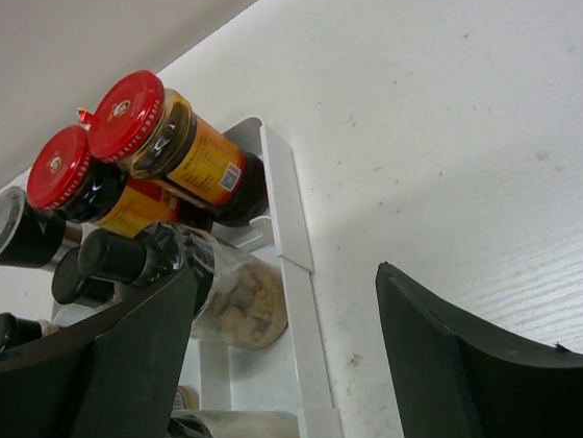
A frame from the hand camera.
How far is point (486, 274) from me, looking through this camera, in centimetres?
23.8 cm.

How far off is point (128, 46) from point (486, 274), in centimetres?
53.7 cm.

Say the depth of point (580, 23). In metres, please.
0.265 m.

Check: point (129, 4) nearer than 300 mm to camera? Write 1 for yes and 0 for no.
0

